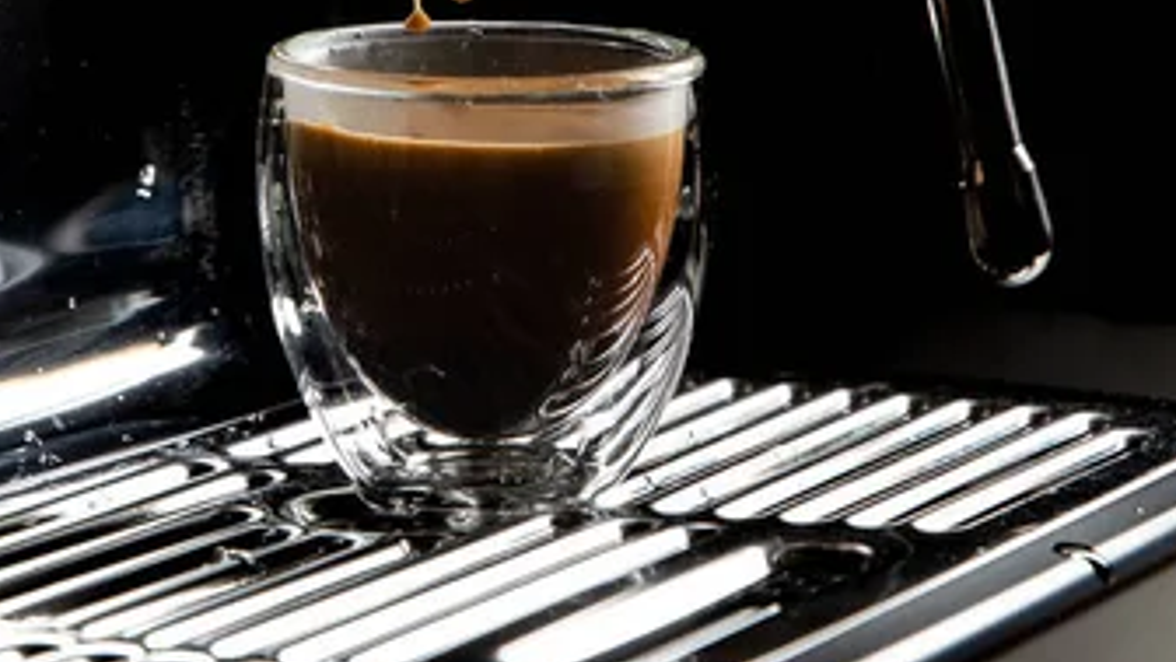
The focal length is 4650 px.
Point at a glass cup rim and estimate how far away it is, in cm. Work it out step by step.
Pixel: (516, 85)
Opposite edges: (267, 61), (701, 64)
Size in pixels = √((701 - 267)² + (64 - 61)²) = 434 px
Actual size ≈ 6.6 cm
Distance = focal length × actual size / size in pixels = 4650 × 6.6 / 434 = 70.7 cm
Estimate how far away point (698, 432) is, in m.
0.745
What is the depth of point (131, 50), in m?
0.765
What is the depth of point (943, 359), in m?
0.799
